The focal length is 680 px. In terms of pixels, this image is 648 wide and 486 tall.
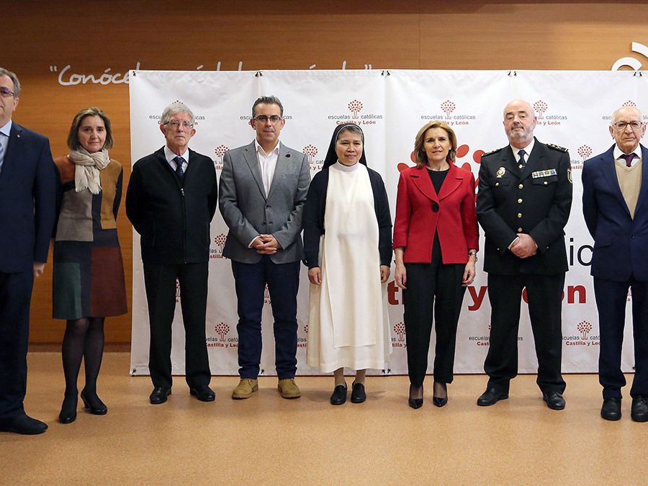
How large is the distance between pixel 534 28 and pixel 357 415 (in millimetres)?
3728

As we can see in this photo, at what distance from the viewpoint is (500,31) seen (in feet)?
19.0

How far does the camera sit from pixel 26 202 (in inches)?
136

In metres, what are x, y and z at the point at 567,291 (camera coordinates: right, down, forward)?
(1.79, 0.36, 5.01)

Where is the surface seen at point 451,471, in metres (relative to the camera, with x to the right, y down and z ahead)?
(0.55, 0.98, 2.94)

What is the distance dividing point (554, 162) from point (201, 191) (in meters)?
2.13

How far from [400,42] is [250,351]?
9.95 ft

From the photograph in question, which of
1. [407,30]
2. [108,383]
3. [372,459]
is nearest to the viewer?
[372,459]

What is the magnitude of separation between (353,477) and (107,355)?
3.48 metres

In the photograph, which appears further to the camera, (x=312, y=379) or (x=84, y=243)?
(x=312, y=379)

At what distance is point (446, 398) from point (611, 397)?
926 mm

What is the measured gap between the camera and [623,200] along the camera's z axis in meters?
3.72

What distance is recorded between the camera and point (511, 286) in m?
4.08

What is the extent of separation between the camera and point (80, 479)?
2897 mm

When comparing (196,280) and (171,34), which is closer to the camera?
(196,280)

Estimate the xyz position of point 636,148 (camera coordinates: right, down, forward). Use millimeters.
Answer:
(1771, -534, 3844)

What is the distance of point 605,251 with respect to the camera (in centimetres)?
375

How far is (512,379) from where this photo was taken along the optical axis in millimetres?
4802

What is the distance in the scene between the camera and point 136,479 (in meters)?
2.87

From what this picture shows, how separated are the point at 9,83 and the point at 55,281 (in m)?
1.08

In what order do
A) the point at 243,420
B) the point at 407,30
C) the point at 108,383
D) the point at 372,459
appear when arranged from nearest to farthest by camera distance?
1. the point at 372,459
2. the point at 243,420
3. the point at 108,383
4. the point at 407,30

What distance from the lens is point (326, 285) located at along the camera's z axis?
13.6 ft

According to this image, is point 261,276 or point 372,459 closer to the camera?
point 372,459
